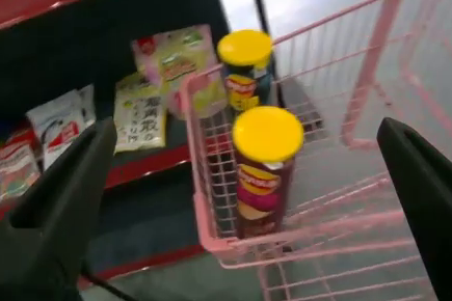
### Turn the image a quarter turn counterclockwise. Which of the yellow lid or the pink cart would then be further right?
the yellow lid

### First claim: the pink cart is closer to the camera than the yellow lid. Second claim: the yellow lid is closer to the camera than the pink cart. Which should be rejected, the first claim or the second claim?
the first claim

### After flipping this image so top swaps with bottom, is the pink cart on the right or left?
right

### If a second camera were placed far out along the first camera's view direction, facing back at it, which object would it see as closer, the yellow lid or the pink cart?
the pink cart

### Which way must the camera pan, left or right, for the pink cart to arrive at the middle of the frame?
right

